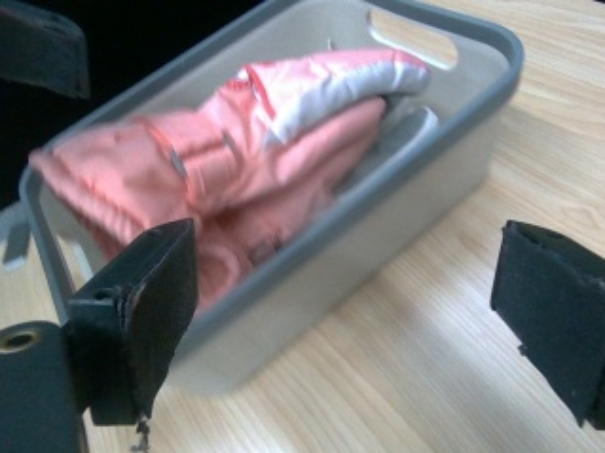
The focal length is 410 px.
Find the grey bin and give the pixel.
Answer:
(475,86)

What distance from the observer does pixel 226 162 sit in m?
0.169

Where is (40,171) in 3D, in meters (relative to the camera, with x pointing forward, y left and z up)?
(0.157, 0.100, 0.021)

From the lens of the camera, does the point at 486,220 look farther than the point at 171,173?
Yes

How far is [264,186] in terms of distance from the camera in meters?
0.183

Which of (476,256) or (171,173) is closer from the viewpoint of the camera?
(171,173)

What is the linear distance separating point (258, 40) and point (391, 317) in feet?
0.743

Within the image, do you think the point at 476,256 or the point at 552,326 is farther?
the point at 476,256

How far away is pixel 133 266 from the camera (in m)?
0.067

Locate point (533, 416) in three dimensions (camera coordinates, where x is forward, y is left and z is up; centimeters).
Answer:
(19.2, -10.9, -8.9)

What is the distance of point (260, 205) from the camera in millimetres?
204

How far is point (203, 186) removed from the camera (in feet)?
0.537

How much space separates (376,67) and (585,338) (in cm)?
16.9

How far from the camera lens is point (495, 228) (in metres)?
0.252

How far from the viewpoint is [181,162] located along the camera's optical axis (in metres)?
0.158

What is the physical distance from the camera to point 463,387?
207mm

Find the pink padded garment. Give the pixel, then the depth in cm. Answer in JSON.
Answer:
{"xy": [228, 171], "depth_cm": 17.0}

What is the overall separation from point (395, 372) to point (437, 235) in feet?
0.294

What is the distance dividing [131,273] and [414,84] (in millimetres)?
197
